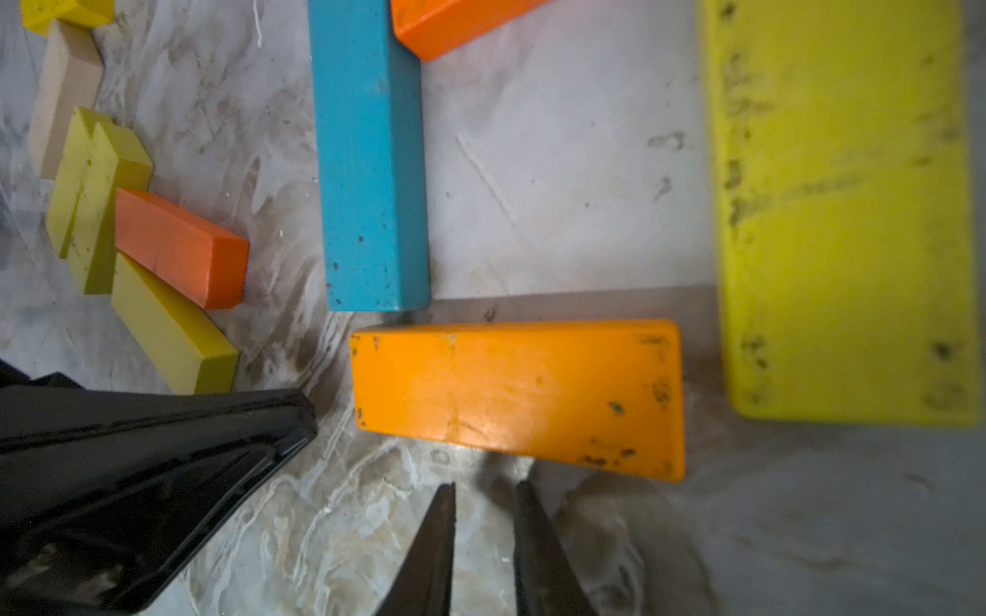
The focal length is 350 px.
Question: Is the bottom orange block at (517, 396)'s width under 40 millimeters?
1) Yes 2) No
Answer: 1

